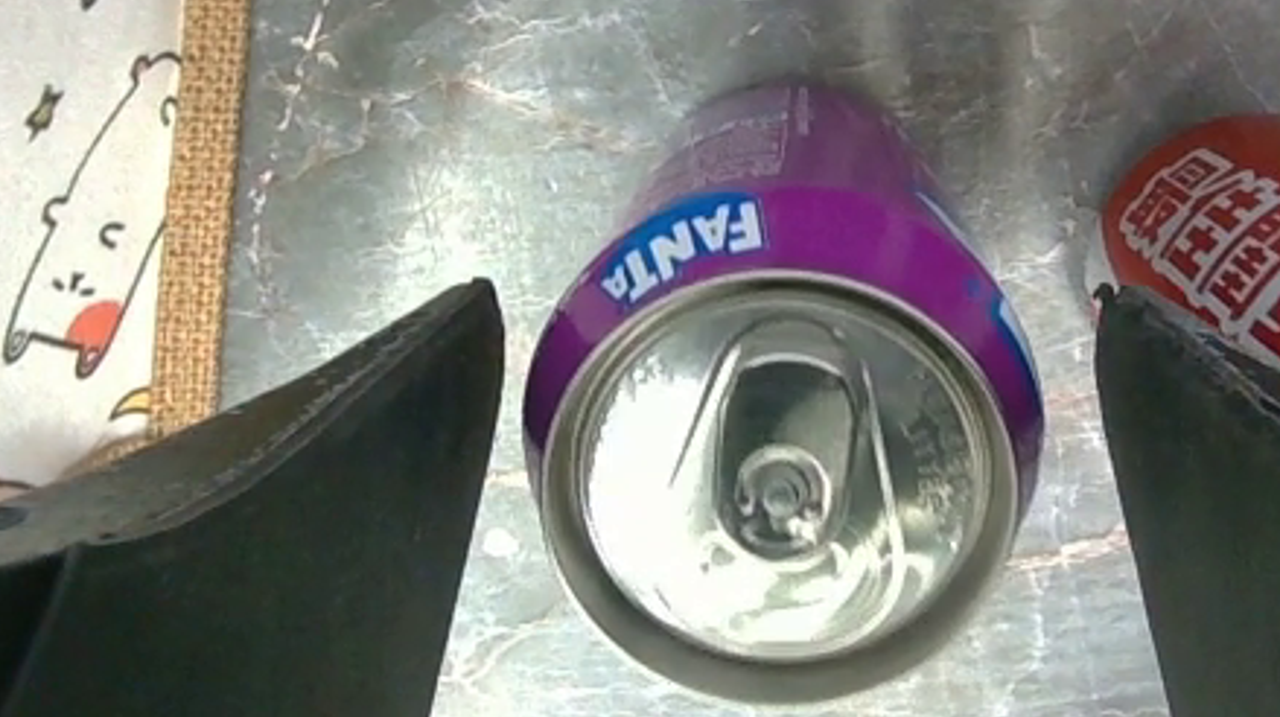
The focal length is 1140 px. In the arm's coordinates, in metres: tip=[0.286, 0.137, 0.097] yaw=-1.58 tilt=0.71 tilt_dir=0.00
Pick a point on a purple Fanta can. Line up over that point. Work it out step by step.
Purple Fanta can: at (788, 409)
Spot straight below the gripper: (796, 324)
Gap right in the picture ~ 0.000 m
Gap up in the picture ~ -0.001 m
Picture right, in the arm's axes = (cos(yaw), sin(yaw)) = (cos(-1.58), sin(-1.58)) = (-0.009, -1.000)
Picture up, in the arm's axes = (-sin(yaw), cos(yaw)) = (1.000, -0.009)
Move = gap right * picture right + gap up * picture up = 0.000 * (-0.009, -1.000) + (-0.001) * (1.000, -0.009) = (-0.001, 0.000) m
Goal = tip + move = (0.286, 0.137) + (-0.001, 0.000) = (0.285, 0.137) m
Distance to move = sqrt((-0.001)**2 + 0.000**2) = 0.001 m
Already lined up (within 0.02 m)? 0.001 < 0.02, so yes
